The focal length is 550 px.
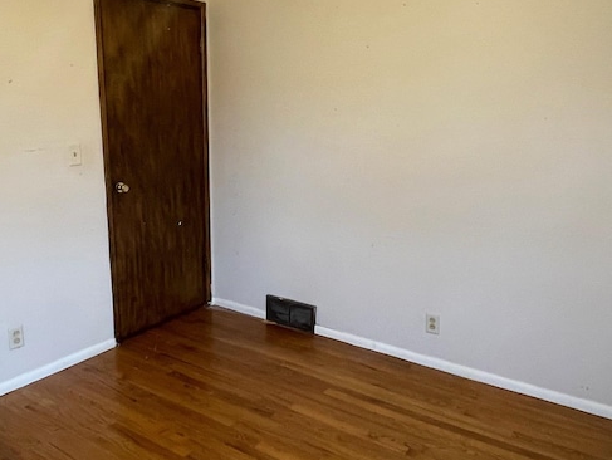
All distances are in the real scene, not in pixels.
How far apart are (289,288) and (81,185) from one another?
1.42 metres

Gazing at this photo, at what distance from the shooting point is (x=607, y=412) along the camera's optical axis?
103 inches

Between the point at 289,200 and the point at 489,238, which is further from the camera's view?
the point at 289,200

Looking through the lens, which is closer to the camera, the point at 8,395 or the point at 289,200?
the point at 8,395

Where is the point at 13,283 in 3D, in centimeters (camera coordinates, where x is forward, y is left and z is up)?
(267, 145, -26)

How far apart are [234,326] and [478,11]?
2302 mm

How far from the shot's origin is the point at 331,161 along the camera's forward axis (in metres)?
3.22

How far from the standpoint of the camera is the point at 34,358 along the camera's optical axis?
2.83m

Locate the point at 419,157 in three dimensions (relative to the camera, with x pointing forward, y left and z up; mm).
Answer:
(2912, -590, 379)

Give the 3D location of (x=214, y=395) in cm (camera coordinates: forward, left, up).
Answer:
(274, 46, -83)

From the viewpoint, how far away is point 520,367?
2815mm

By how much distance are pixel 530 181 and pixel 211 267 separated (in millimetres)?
2195

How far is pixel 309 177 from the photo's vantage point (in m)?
3.33

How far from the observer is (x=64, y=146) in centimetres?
282

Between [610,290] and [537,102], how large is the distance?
91 cm

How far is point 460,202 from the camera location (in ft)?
9.29

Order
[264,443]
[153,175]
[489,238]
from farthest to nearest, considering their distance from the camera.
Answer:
[153,175], [489,238], [264,443]

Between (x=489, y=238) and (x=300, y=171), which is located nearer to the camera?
(x=489, y=238)

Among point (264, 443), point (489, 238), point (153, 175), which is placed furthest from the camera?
point (153, 175)

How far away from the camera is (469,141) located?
2.75 m

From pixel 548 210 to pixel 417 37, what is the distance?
1.06 meters

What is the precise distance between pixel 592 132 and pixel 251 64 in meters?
1.95

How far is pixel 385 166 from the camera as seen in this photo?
3030mm
